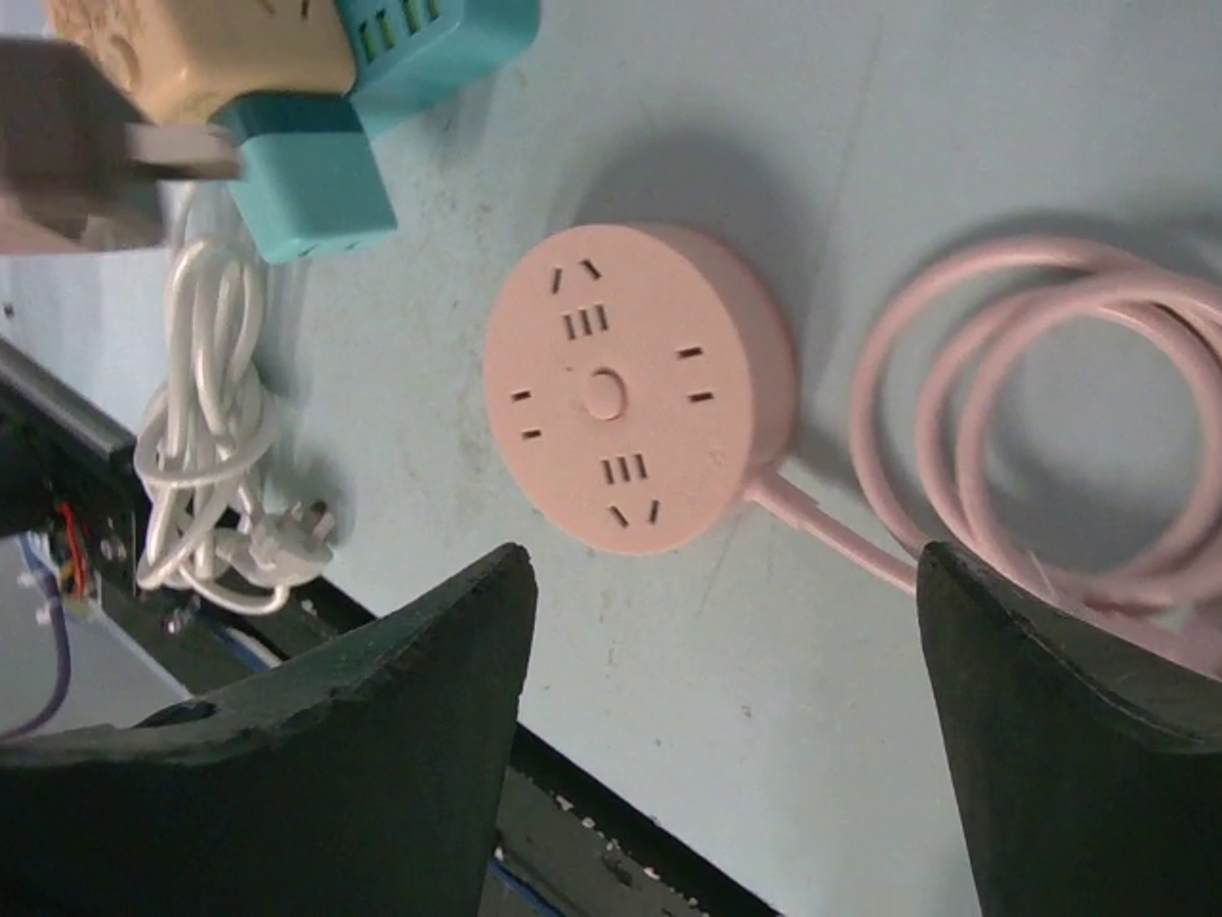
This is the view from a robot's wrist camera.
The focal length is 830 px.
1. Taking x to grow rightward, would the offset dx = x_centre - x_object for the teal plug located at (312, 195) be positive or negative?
positive
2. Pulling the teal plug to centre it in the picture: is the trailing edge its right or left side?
left
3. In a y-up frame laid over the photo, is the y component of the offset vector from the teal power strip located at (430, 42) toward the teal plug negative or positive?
negative
